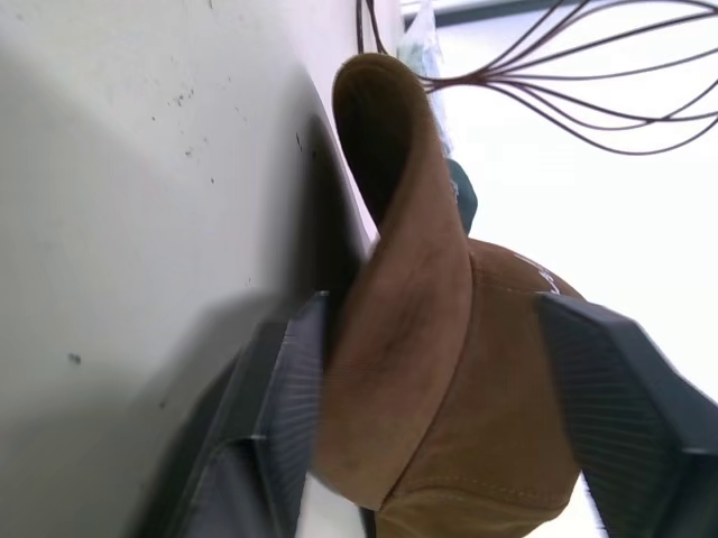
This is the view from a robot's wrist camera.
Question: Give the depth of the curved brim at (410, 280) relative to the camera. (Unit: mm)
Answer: Estimated at 117 mm.

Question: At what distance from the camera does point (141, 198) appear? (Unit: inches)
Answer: It's about 3.0 in away.

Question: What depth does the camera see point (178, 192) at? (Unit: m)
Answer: About 0.085 m from the camera.

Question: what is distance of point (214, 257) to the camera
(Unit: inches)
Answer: That's 3.7 in.

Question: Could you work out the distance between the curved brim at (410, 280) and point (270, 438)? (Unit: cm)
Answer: Looks like 6.4 cm.

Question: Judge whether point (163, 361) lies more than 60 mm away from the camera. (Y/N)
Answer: Y

